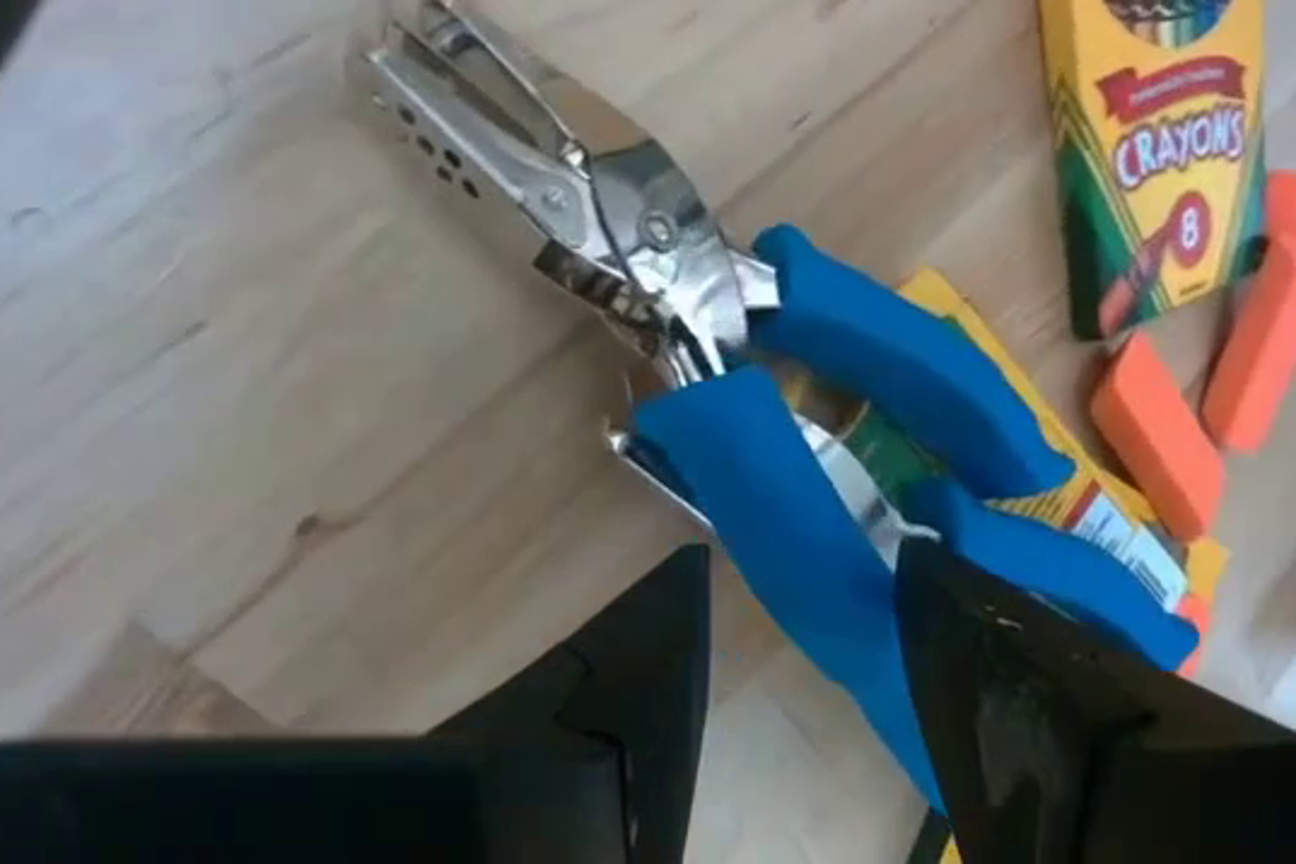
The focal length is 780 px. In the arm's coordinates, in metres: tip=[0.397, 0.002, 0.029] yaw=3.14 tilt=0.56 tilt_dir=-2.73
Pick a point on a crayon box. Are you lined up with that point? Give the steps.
Crayon box: pixel (1162, 141)
Where the gripper would land: (792, 563)
Offset right in the image ≈ 0.117 m
Offset up in the image ≈ 0.077 m
Image right, in the arm's axes = (cos(yaw), sin(yaw)) = (cos(3.14), sin(3.14)) = (-1.000, 0.002)
Image up, in the arm's axes = (-sin(yaw), cos(yaw)) = (-0.002, -1.000)
Move = offset right * image right + offset up * image up = 0.117 * (-1.000, 0.002) + 0.077 * (-0.002, -1.000) = (-0.117, -0.077) m
Goal = tip + move = (0.397, 0.002) + (-0.117, -0.077) = (0.280, -0.075) m
Distance to move = sqrt((-0.117)^2 + (-0.077)^2) = 0.140 m
Lined up (within 0.02 m)? 0.140 >= 0.02, so no
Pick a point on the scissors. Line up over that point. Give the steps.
Scissors: pixel (761, 409)
Where the gripper would land: (792, 563)
Offset right in the image ≈ -0.003 m
Offset up in the image ≈ 0.023 m
Image right, in the arm's axes = (cos(yaw), sin(yaw)) = (cos(3.14), sin(3.14)) = (-1.000, 0.002)
Image up, in the arm's axes = (-sin(yaw), cos(yaw)) = (-0.002, -1.000)
Move = offset right * image right + offset up * image up = -0.003 * (-1.000, 0.002) + 0.023 * (-0.002, -1.000) = (0.003, -0.023) m
Goal = tip + move = (0.397, 0.002) + (0.003, -0.023) = (0.400, -0.021) m
Distance to move = sqrt(0.003^2 + (-0.023)^2) = 0.023 m
Lined up already (within 0.02 m)? 0.023 >= 0.02, so no
